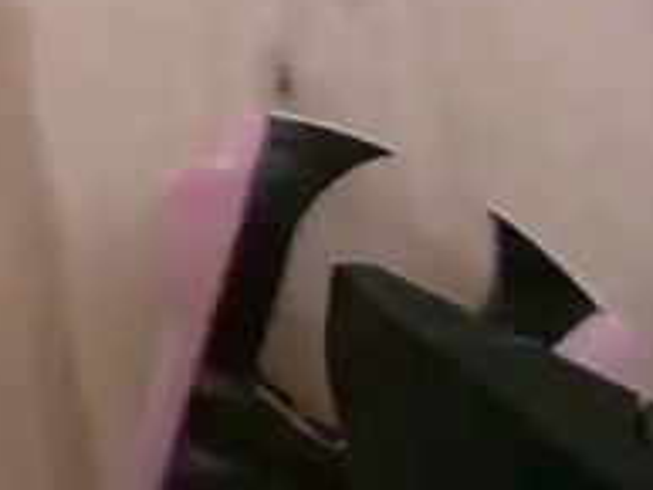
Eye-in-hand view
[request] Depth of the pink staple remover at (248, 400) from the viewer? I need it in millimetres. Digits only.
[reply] 128
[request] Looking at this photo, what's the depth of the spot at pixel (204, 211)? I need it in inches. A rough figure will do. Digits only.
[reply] 5
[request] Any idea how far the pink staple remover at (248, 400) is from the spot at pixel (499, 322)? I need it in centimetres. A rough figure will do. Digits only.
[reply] 3
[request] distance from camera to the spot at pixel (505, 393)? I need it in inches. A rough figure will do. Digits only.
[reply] 3
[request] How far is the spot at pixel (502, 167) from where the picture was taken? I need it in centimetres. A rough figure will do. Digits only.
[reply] 13
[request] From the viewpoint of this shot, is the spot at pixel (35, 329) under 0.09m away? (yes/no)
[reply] no
